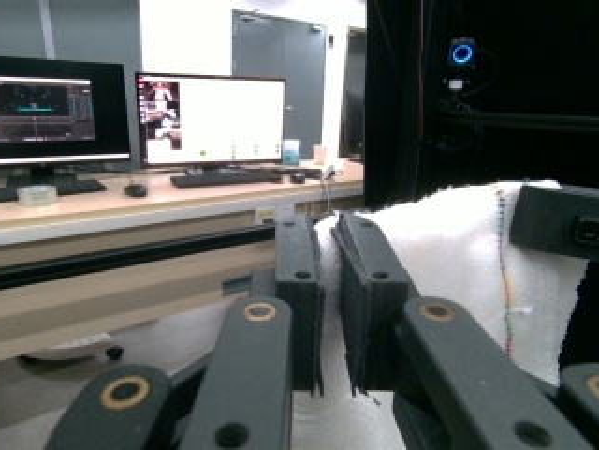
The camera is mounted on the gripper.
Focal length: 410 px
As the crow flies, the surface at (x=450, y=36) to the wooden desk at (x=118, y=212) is 1.2m.
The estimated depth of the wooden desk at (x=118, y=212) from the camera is 1.2m.
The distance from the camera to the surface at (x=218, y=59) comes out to 4.3m.
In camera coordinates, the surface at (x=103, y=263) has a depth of 0.9m.
